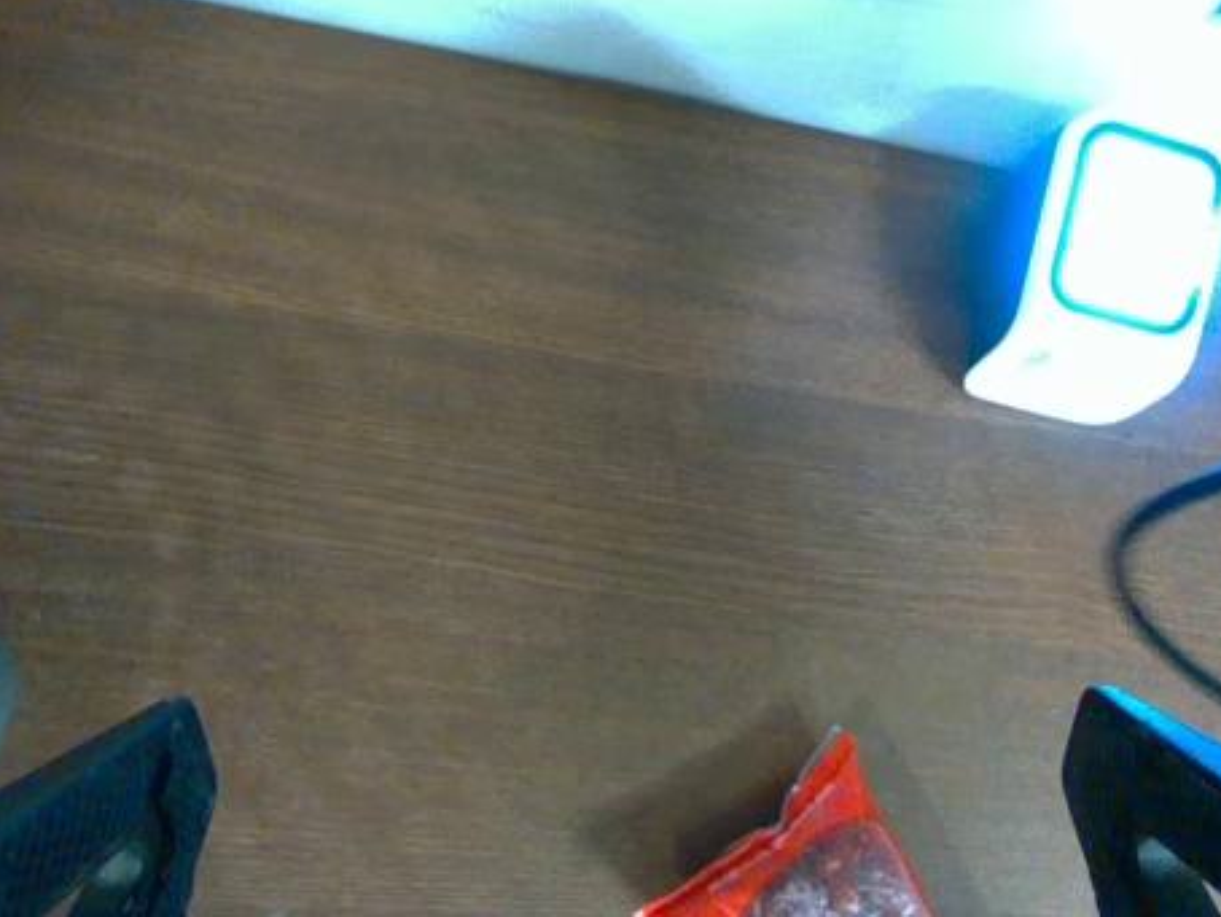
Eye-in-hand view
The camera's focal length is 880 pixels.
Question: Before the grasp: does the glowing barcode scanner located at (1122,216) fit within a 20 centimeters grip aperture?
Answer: Yes.

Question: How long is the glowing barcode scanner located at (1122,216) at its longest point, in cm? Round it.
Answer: Roughly 14 centimeters.

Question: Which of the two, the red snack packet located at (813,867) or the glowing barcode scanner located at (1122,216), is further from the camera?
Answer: The glowing barcode scanner.

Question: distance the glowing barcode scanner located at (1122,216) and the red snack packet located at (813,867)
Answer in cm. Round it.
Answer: Roughly 31 centimeters.

